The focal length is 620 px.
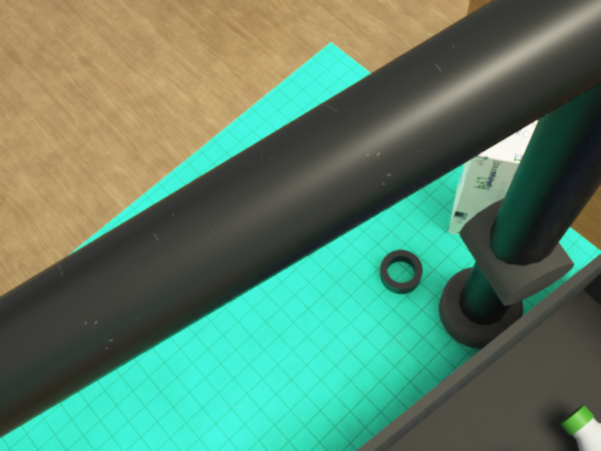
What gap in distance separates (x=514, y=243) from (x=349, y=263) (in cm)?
28.8

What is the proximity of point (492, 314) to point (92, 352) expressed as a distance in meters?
0.468

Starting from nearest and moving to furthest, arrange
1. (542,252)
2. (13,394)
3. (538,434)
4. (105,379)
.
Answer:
(13,394) → (542,252) → (538,434) → (105,379)

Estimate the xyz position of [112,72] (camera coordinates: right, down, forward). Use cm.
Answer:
(-59.1, -48.0, 196.1)

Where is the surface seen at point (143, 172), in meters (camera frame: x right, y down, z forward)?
(-0.452, -0.153, 1.800)

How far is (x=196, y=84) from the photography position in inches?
75.33

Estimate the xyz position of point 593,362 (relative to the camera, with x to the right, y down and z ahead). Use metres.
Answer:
(0.310, 0.145, 0.659)

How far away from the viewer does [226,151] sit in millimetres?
808

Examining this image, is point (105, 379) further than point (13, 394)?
Yes

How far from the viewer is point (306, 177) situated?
0.227 meters

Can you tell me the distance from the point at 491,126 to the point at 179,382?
54.5 centimetres

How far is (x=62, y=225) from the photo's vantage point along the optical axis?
5.748 ft

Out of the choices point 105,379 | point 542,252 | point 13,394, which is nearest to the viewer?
point 13,394

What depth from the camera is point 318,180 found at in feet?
0.744

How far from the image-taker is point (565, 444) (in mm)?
629

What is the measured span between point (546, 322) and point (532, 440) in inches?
4.97

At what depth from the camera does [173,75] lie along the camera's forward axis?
1935mm

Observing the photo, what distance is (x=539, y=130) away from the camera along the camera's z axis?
35.5 cm

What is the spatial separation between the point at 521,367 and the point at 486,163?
0.764 feet

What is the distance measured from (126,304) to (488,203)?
1.615 feet

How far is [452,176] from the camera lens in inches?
30.16

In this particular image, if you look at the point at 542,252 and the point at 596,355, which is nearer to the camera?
the point at 542,252
